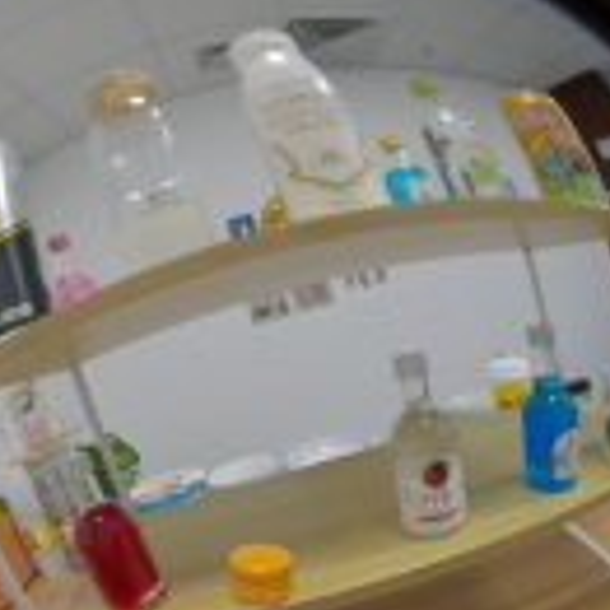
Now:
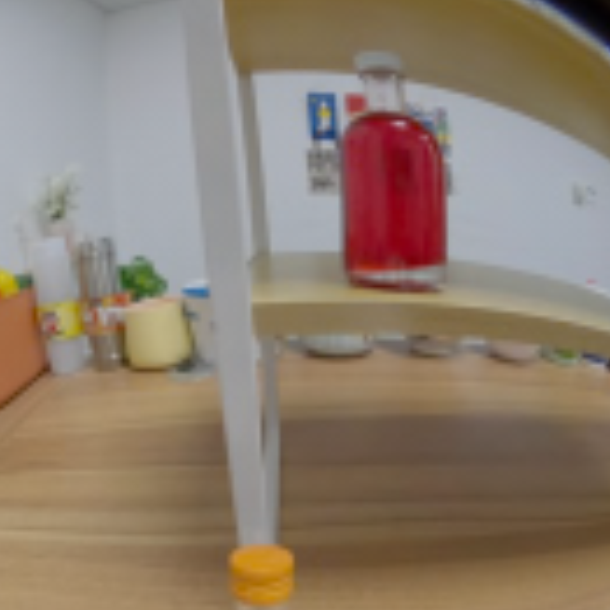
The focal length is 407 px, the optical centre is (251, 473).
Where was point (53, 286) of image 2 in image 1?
[25, 509]
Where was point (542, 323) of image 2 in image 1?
out of view
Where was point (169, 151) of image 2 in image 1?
hidden
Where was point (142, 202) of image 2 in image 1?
[106, 368]
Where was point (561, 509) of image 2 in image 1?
out of view
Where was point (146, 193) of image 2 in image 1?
[108, 359]
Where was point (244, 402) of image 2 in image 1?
out of view
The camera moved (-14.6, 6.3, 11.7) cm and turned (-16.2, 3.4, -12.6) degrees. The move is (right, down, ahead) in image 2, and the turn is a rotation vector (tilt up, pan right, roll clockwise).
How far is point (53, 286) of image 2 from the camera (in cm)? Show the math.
Match in image 1: (25, 509)
Lens distortion: too large to triangulate
Depth: about 49.5 cm
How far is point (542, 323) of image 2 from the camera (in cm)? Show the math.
Match in image 1: out of view, so can't triangulate
Depth: about 10.3 cm
